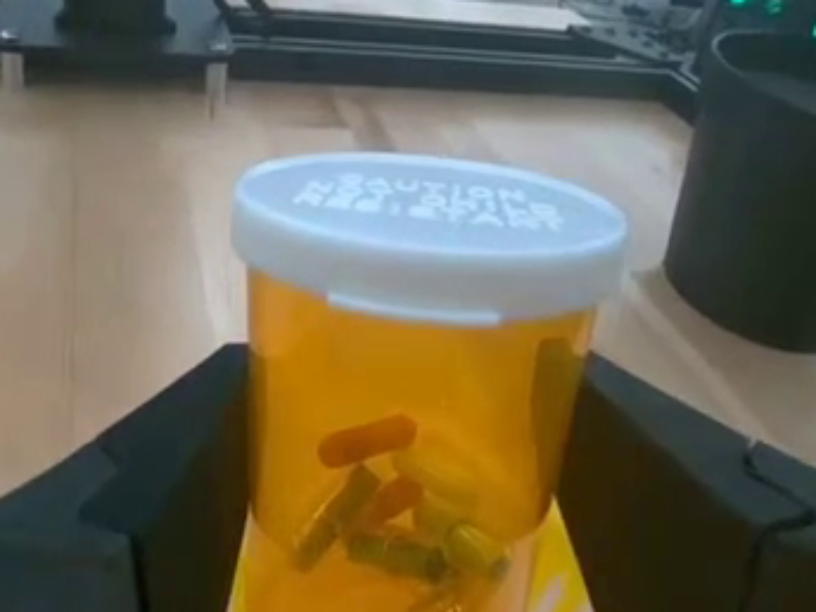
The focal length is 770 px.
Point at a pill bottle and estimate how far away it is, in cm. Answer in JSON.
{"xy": [435, 264], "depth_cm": 7.7}
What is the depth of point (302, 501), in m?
0.089
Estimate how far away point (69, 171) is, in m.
0.346
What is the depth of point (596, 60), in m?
0.526
